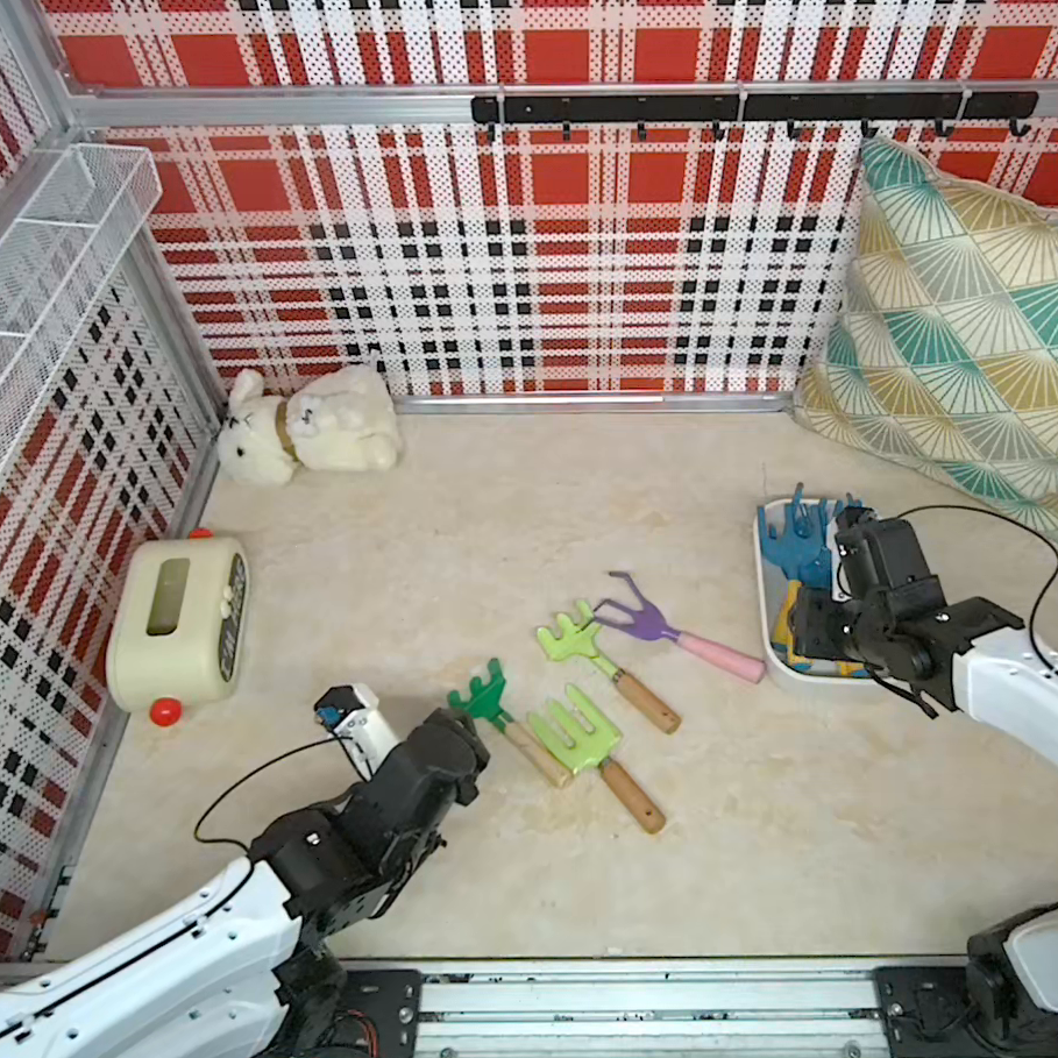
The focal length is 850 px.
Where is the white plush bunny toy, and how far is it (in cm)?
(346, 418), 106.7 cm
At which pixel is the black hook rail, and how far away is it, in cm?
(942, 106), 90.9 cm
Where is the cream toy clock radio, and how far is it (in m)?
(178, 618), 0.900 m
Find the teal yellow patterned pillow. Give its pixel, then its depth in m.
(993, 350), 0.936 m
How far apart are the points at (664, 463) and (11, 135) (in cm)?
82.5
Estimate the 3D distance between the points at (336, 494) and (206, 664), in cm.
31.6
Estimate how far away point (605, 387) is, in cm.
129.9
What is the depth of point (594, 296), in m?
1.163
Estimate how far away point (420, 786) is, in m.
0.620
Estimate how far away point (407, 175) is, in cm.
100.8
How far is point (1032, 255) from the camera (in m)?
0.891
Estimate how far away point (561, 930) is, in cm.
80.6
